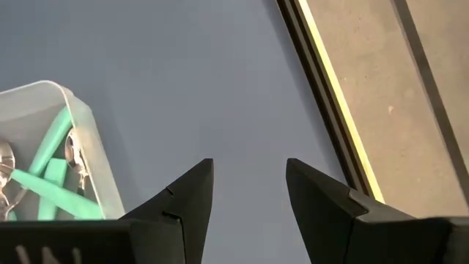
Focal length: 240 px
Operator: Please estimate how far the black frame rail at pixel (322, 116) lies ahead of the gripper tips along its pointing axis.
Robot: About 22.2 cm.
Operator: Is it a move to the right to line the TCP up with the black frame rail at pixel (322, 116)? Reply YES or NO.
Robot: YES.
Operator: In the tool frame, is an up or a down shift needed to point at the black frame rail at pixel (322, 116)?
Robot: Down.
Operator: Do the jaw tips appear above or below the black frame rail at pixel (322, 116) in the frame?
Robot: Below.
